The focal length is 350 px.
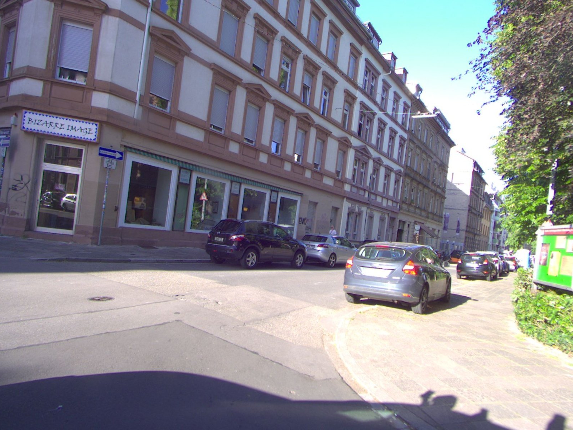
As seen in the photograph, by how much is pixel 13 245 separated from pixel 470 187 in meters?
65.1

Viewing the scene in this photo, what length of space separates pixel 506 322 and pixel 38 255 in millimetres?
11477

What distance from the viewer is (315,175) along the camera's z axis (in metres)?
22.1

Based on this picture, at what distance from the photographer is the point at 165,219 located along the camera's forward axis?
46.4 feet

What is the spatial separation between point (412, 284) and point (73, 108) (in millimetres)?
11471

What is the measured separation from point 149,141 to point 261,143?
20.2 feet

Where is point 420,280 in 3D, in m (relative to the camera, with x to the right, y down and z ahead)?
(2.76, 1.28, 7.14)

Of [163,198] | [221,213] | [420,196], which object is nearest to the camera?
[163,198]

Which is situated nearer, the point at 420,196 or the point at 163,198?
the point at 163,198

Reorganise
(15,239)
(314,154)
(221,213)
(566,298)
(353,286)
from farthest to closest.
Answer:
(314,154) > (221,213) > (15,239) > (353,286) > (566,298)

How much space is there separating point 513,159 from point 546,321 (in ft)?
8.98

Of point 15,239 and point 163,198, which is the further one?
point 163,198

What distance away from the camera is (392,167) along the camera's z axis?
31740mm

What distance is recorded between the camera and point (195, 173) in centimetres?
1494

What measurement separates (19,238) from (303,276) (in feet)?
29.6

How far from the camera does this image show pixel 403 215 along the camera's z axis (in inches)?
1386

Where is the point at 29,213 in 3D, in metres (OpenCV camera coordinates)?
(-8.23, -0.03, 11.54)

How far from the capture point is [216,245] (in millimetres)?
11452

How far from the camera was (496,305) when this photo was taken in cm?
1017

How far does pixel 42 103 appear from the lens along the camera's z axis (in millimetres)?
11509

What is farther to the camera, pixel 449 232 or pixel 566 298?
pixel 449 232

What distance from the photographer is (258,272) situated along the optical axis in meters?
11.0

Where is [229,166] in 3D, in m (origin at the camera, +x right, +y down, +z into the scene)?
(-2.62, -2.12, 16.40)
